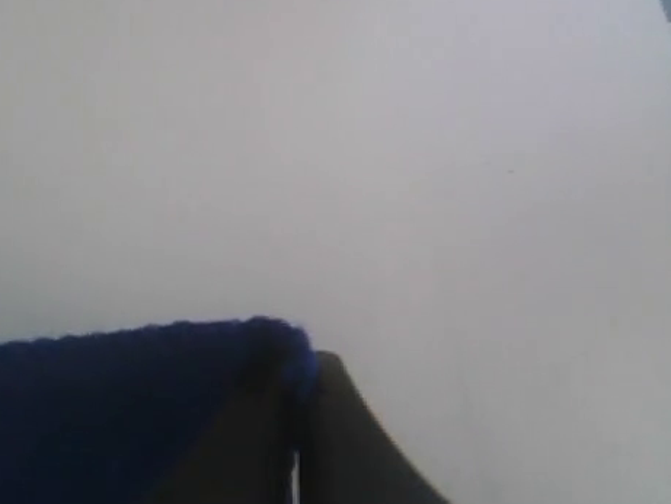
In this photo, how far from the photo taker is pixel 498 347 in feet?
0.928

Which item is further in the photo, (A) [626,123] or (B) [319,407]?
(A) [626,123]

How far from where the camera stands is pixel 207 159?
272mm

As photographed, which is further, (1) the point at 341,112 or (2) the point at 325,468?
(1) the point at 341,112

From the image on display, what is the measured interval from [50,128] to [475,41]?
193mm

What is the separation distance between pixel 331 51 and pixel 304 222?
0.269 feet

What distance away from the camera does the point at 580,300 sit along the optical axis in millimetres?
302

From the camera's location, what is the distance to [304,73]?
299 mm

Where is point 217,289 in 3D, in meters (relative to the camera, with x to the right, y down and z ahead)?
(-0.042, 0.013, 0.256)

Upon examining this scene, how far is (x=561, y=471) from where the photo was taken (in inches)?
10.76

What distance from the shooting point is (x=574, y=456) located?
10.90 inches

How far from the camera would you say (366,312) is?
27.1cm

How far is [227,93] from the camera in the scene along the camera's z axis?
28.4 cm

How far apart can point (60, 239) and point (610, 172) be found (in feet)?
0.775

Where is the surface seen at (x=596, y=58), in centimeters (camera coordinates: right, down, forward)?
(12.5, -9.3, 35.1)

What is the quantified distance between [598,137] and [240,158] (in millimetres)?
168

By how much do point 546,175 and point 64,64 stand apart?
0.205 meters

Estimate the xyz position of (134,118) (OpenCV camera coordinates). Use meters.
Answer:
(-0.077, -0.051, 0.269)

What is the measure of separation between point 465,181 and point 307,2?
105 mm

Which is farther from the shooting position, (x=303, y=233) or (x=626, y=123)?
(x=626, y=123)

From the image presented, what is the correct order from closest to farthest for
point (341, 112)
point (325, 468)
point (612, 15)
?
1. point (325, 468)
2. point (341, 112)
3. point (612, 15)

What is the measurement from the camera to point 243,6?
301 millimetres

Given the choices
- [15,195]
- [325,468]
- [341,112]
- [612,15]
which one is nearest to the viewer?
[325,468]
